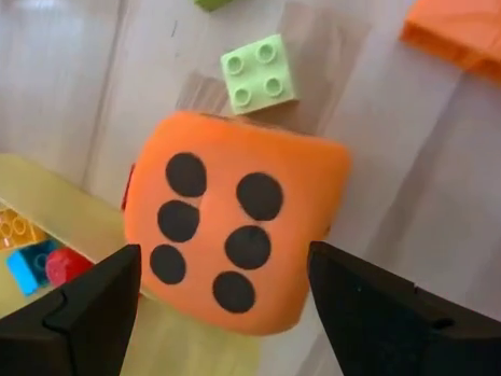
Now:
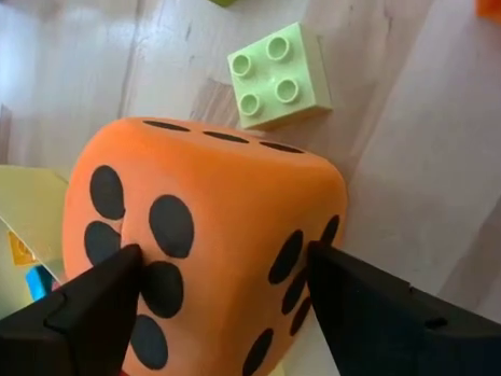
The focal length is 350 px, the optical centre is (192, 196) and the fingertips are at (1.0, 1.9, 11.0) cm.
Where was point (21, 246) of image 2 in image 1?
out of view
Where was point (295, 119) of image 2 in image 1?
[274, 107]
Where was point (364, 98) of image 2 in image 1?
[324, 93]
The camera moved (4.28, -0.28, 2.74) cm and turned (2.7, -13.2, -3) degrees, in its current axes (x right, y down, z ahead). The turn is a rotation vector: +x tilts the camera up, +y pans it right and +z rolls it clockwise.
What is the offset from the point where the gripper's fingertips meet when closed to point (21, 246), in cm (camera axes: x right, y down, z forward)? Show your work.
Match in image 1: out of view, so can't triangulate
Depth by eye ≈ 27.1 cm
Right of the camera ≈ -13.4 cm
Down from the camera ≈ 3.9 cm
Offset = (right, down, depth) - fingertips = (-13.4, 3.9, 27.1) - (1.0, 1.9, 11.0) = (-14.4, 2.0, 16.1) cm
Between the fingers? no
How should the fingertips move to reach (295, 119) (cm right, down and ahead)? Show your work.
Match in image 1: (274, 107)
Lens distortion: small
Corrected for the turn = (274, 107) rotated by (-2.7, 13.2, 3) degrees = (369, 124)
Shift in x = 369 - 295 = 74 px
Pixels from centre = 369 - 192 = 177 px
Depth = (focal length × move right - pixels from centre × move ahead) / shift = (350 × 4.28 - 177 × 2.74) / 74 = (1498 - 484.98) / 74 = 1013.02 / 74 = 13.7 cm
Right of the camera = (x - centre x) × depth / focal length = (295 - 192) × 13.7 / 350 = 4.0 cm
Down from the camera = (y - centre y) × depth / focal length = (119 - 196) × 13.7 / 350 = -3.0 cm
Offset = (right, down, depth) - fingertips = (4.0, -3.0, 13.7) - (1.0, 1.9, 11.0) = (3.0, -4.9, 2.7) cm
Between the fingers? no
